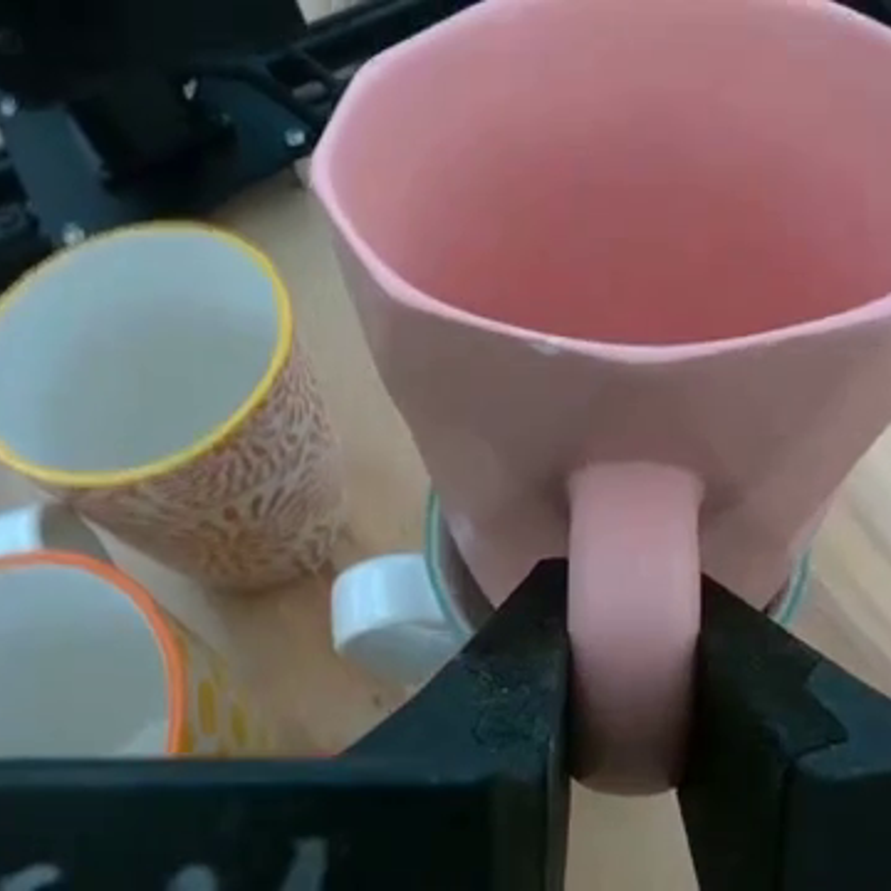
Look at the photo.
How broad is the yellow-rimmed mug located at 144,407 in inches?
Approx. 2.7 in
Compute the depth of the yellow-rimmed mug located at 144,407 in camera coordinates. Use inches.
Approx. 8.2 in
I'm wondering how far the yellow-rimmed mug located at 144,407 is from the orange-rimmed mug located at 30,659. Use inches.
Approx. 2.6 in
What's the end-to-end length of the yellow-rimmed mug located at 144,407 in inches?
Approx. 4.5 in
